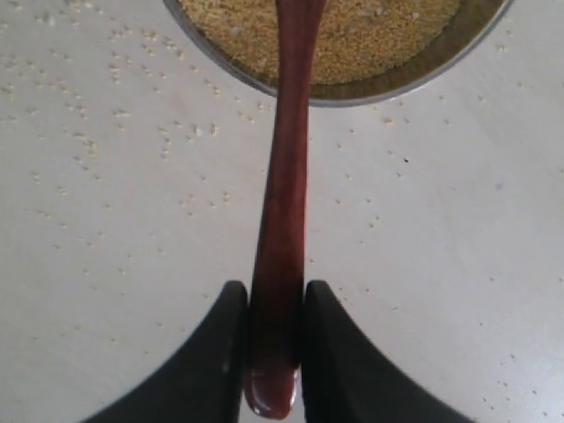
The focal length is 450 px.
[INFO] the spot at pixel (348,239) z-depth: 25.7cm
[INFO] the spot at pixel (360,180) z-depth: 24.5cm
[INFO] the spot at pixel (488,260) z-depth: 27.0cm
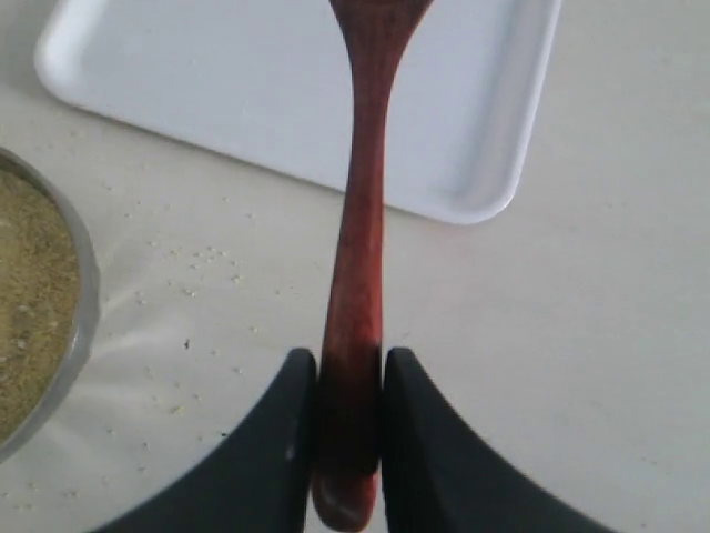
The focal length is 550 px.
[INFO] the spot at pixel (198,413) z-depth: 25.7cm
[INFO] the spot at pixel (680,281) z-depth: 28.8cm
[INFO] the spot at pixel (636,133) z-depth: 30.8cm
